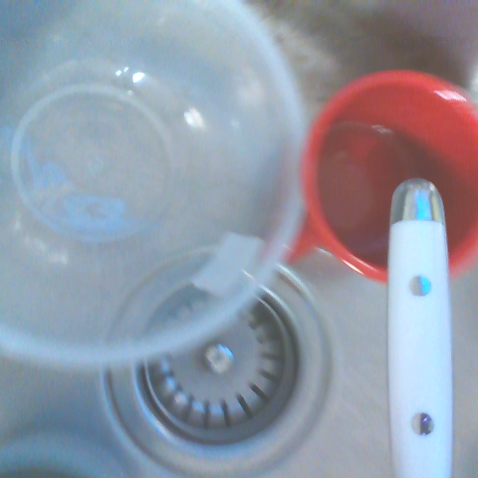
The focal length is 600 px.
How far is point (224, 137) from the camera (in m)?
0.281
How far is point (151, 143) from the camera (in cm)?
29.7
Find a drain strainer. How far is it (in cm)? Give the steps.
Pixel: (215, 363)
Opposite edges: (162, 422), (293, 344)
Apparent span = sqrt((293 - 162)**2 + (422 - 344)**2) = 152 px
Physical span ~ 7.7 cm
Depth = focal length * physical span / apparent span = 600 * 7.7 / 152 = 30.4 cm
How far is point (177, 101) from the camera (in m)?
0.289
